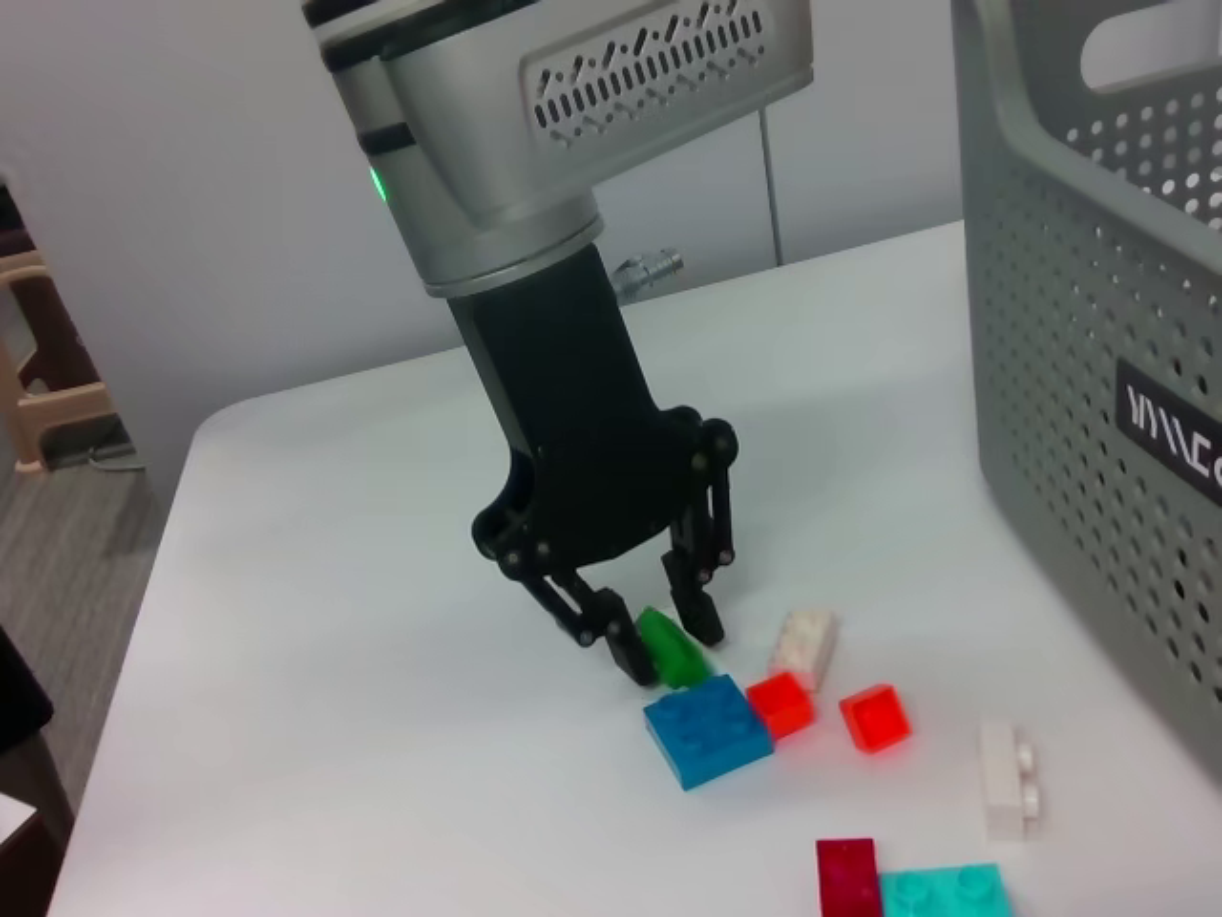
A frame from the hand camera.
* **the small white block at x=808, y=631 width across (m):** 0.02
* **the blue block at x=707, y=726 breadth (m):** 0.03
